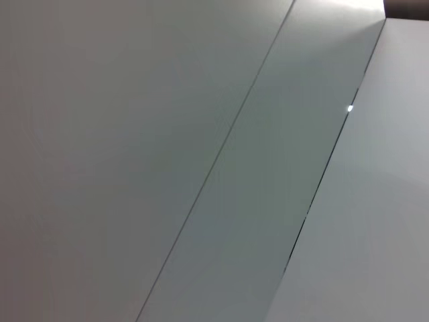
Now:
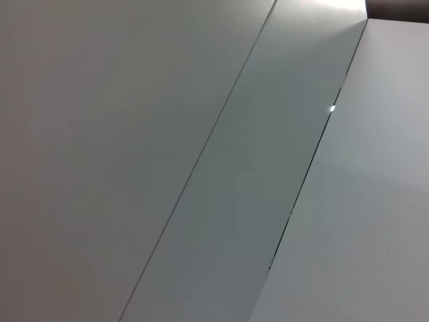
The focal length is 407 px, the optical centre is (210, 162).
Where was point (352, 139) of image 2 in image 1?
[370, 139]
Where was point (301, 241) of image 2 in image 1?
[316, 242]
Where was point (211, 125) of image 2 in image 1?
[228, 126]
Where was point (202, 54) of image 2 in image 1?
[220, 56]
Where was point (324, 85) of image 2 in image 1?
[341, 85]
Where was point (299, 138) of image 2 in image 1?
[316, 139]
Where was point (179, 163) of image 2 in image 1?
[197, 163]
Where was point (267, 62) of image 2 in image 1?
[284, 63]
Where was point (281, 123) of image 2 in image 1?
[298, 123]
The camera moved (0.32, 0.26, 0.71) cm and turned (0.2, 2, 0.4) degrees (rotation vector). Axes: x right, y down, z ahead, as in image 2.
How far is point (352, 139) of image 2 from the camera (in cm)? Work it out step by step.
In image 1: (370, 139)
Lens distortion: small
With the camera's turn undone = (370, 139) rotated by (-0.2, -2, -0.4) degrees = (354, 140)
Parallax in x = 354 - 352 = 2 px, too small to triangulate
Depth ≈ 86.5 cm
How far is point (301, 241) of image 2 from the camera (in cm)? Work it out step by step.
In image 1: (316, 242)
Lens distortion: small
With the camera's turn undone = (316, 242) rotated by (-0.2, -2, -0.4) degrees = (302, 242)
Parallax in x = 302 - 301 = 1 px, too small to triangulate
Depth ≈ 81.5 cm
